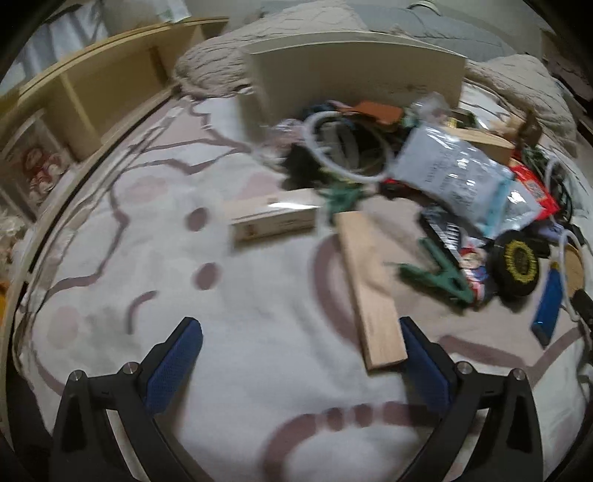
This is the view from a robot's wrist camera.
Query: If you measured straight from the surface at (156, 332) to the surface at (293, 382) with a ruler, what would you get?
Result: Around 3.1 inches.
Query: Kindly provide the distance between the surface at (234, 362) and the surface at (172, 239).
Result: Around 4.2 inches.
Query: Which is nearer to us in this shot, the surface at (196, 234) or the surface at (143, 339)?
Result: The surface at (143, 339).
